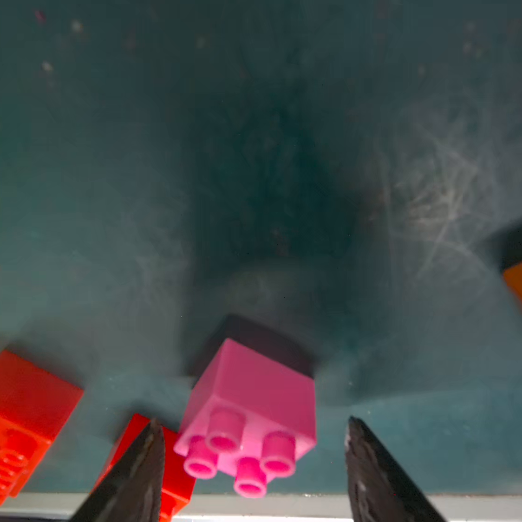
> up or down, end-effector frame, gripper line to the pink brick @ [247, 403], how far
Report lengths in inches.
Up 0.9 in
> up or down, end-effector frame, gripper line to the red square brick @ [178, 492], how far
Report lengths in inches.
Down 1.1 in
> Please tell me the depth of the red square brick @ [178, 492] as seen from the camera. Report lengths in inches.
4.3 in
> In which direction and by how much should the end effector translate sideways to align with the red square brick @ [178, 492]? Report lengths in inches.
Left 0.9 in
